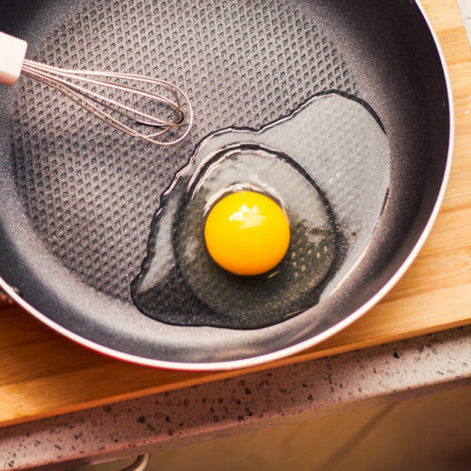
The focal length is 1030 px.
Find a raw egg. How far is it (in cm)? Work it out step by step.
Position in the image: (293, 205)
Endpoints: (148, 315), (381, 126)
Size in the image = √((381 − 148)² + (315 − 126)²) = 300 px
True size ≈ 14.4 cm
Depth = focal length × true size ÷ size in the image = 1030 × 14.4 ÷ 300 = 49.4 cm
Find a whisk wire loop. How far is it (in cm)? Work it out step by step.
Position in the image: (120, 112)
Endpoints: (22, 65), (189, 123)
Size in the image = √((189 − 22)² + (123 − 65)²) = 177 px
True size ≈ 8.7 cm
Depth = focal length × true size ÷ size in the image = 1030 × 8.7 ÷ 177 = 50.6 cm
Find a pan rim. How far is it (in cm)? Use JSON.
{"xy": [231, 362], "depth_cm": 44.5}
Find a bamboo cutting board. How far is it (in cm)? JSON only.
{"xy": [60, 372], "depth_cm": 48.1}
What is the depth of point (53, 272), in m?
0.50
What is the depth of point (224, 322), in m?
0.49
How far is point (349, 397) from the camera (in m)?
0.49
